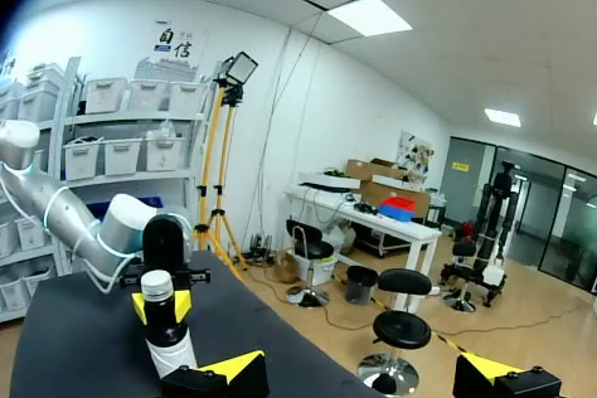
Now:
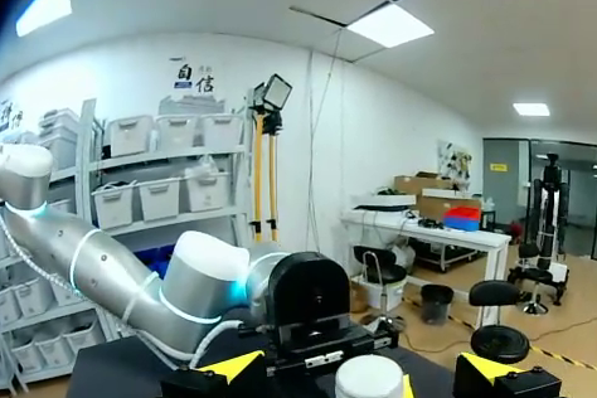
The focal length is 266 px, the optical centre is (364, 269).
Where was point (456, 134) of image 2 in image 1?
[423, 128]
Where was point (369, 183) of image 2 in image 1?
[321, 162]
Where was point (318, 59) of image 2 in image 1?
[295, 38]
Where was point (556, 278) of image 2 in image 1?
[488, 281]
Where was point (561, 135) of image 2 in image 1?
[529, 147]
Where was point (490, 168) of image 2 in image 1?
[452, 166]
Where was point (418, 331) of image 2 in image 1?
[339, 308]
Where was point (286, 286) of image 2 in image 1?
[146, 237]
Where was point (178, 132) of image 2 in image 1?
[147, 96]
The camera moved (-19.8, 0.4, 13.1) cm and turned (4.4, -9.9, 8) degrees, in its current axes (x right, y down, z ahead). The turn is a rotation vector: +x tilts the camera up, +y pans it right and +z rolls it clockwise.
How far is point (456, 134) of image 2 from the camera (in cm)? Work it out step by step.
In image 1: (423, 128)
Lens distortion: too large to triangulate
Estimated depth: about 410.3 cm
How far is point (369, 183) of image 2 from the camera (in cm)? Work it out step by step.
In image 1: (321, 162)
Lens distortion: too large to triangulate
Estimated depth: about 296.4 cm
